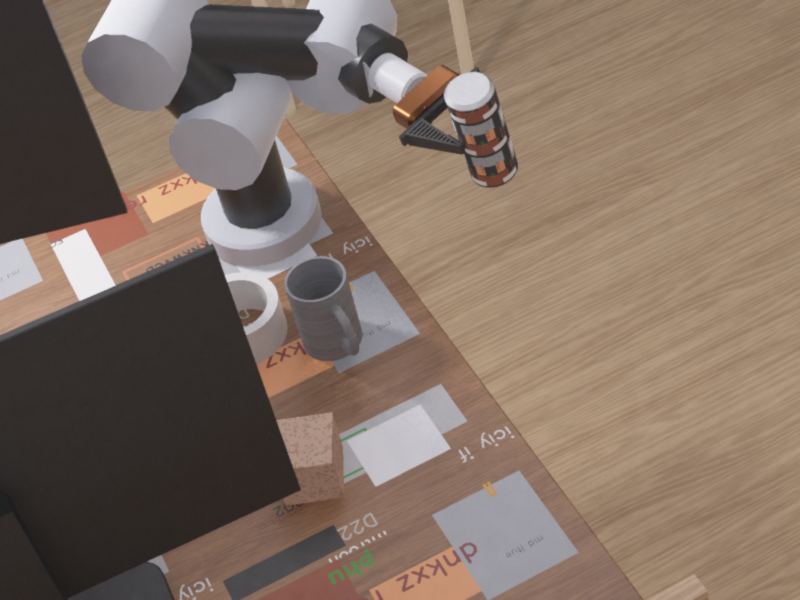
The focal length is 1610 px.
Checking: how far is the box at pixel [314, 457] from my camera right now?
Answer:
About 5.2 ft.
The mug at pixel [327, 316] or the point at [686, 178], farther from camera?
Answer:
The point at [686, 178].
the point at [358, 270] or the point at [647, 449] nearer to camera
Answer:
The point at [358, 270].
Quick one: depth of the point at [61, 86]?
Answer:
About 5.3 ft.
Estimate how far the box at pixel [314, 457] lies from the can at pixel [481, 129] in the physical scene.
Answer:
About 1.3 ft.
